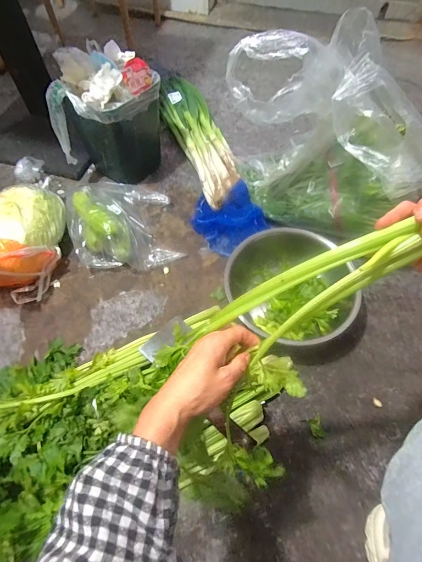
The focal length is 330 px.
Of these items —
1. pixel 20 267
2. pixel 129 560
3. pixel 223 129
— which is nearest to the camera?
pixel 129 560

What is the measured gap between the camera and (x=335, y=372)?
768mm

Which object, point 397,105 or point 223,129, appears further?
point 223,129

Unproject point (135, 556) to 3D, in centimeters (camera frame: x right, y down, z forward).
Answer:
(-5.5, 20.2, 24.0)

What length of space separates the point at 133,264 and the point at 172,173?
0.396 metres

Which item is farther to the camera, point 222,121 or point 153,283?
point 222,121

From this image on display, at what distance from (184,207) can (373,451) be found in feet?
2.618

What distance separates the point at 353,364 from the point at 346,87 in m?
0.597

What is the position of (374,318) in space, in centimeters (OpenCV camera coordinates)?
(41.6, 9.4, 83.6)

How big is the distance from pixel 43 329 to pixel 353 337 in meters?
0.770

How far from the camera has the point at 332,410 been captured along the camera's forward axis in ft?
2.374

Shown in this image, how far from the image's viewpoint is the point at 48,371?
0.720 meters

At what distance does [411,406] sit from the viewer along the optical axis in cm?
72.7

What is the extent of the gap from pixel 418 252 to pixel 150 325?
0.633m

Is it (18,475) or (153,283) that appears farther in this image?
(153,283)

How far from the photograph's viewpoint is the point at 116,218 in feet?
2.852

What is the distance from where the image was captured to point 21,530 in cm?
55.4

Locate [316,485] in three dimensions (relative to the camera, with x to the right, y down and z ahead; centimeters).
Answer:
(21.1, 40.9, 65.3)

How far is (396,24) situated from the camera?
5.694ft

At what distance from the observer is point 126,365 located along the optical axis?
71.2 cm

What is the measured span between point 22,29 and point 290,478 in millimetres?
1394

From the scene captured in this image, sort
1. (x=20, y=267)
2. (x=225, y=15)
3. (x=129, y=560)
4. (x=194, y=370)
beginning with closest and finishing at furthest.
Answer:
(x=129, y=560) → (x=194, y=370) → (x=20, y=267) → (x=225, y=15)

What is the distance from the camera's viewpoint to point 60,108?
86.6 cm
